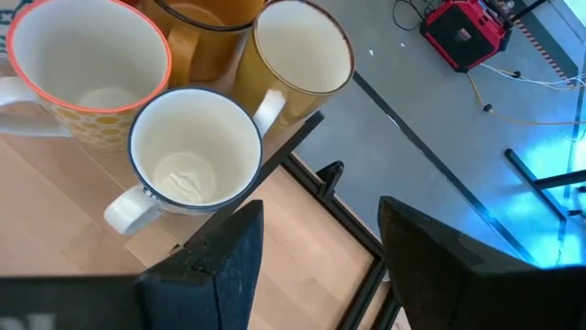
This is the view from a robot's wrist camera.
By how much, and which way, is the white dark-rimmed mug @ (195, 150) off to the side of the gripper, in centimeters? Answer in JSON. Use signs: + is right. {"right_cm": -9.2}
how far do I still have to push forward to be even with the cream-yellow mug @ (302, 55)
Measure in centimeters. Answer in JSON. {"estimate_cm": 16.7}
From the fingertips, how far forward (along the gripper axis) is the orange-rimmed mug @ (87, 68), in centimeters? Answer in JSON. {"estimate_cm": 15.6}
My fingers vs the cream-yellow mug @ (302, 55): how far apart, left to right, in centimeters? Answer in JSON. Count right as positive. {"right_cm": -0.4}
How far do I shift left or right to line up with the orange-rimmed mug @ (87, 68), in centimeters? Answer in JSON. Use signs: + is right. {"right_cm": -17.9}
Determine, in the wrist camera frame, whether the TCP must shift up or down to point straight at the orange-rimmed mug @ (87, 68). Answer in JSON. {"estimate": "up"}
